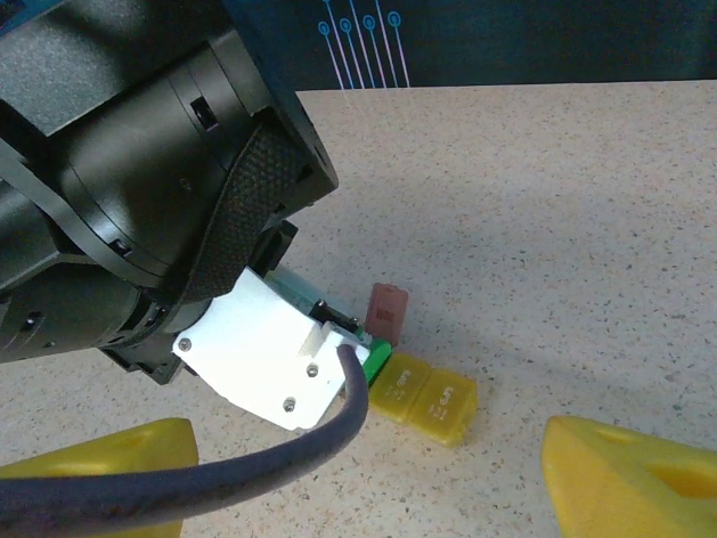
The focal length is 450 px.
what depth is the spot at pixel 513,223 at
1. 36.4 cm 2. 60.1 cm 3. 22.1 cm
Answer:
1. 36.4 cm
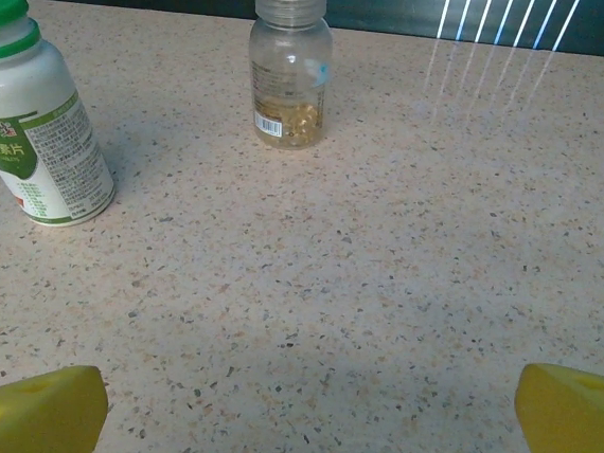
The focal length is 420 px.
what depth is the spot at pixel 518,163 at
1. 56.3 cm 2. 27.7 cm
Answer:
2. 27.7 cm
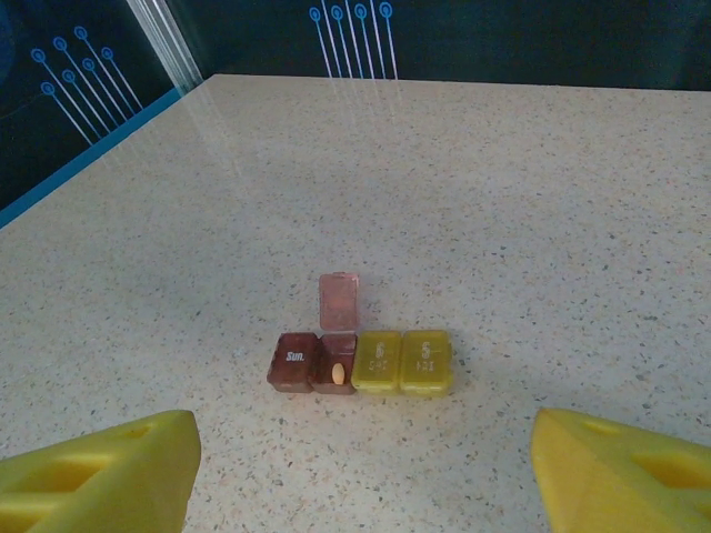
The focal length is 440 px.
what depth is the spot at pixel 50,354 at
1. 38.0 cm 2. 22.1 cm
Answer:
1. 38.0 cm
